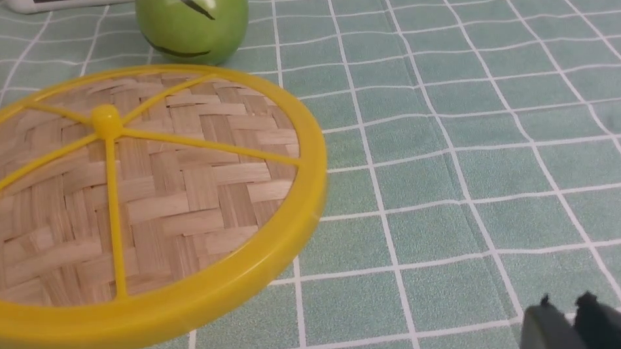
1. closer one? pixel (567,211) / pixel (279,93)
pixel (567,211)
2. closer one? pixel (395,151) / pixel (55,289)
pixel (55,289)
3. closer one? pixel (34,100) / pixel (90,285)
pixel (90,285)
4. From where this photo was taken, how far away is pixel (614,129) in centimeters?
34.9
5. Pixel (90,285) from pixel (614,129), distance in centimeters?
29.8
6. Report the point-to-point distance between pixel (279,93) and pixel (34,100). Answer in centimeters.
15.6
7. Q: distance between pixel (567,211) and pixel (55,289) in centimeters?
24.8
